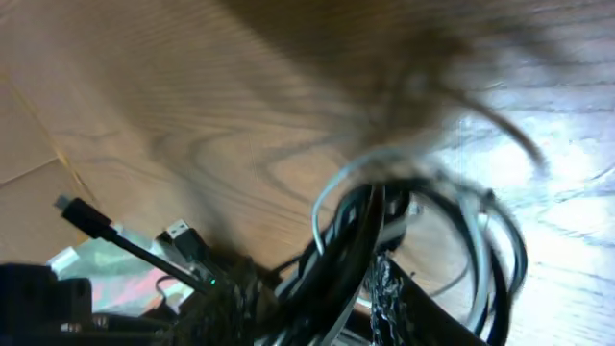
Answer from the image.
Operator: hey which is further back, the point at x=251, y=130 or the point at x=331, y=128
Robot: the point at x=251, y=130
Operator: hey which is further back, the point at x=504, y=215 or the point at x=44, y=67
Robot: the point at x=44, y=67
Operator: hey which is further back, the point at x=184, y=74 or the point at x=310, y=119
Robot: the point at x=184, y=74
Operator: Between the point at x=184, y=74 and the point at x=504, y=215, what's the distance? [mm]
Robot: 255 mm
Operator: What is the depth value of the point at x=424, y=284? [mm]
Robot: 230 mm
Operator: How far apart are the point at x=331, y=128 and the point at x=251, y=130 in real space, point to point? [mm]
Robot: 78 mm
